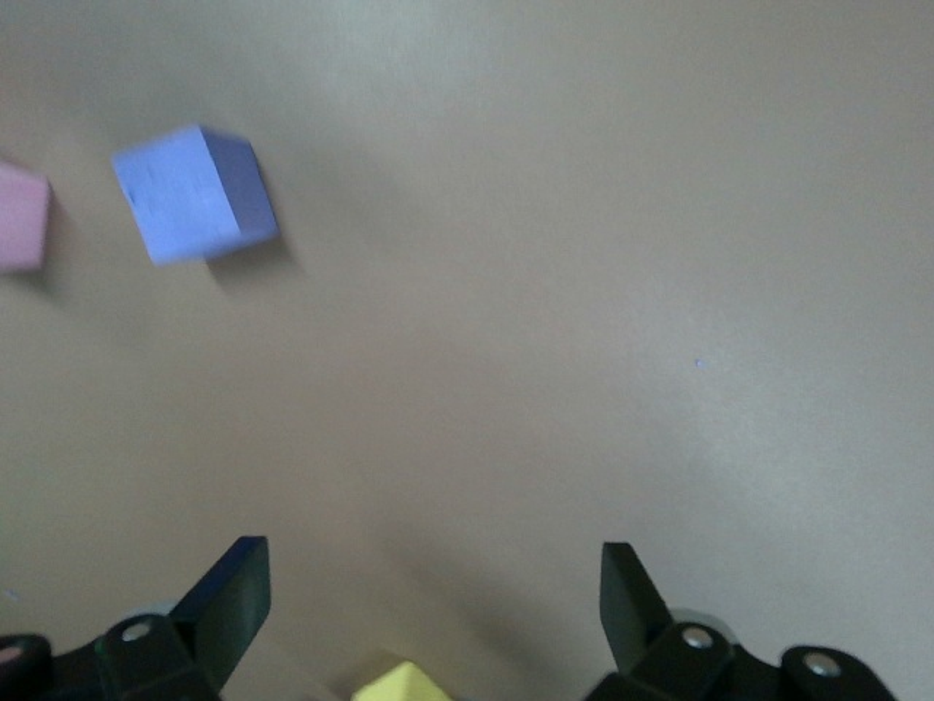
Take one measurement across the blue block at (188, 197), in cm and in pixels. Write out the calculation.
Physical span ≈ 8.2 cm
Edge pixels: (134, 216), (261, 172)
Span in pixels = √((261 − 134)² + (216 − 172)²) = 134 px
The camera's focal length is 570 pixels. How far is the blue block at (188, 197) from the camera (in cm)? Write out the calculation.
Depth = focal length × physical span ÷ span in pixels = 570 × 8.2 ÷ 134 = 34.9 cm
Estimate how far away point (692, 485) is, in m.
0.413
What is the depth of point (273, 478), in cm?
43.0
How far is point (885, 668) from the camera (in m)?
0.441
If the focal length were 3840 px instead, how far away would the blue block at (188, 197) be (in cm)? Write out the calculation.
Depth = focal length × physical span ÷ span in pixels = 3840 × 8.2 ÷ 134 = 235.0 cm
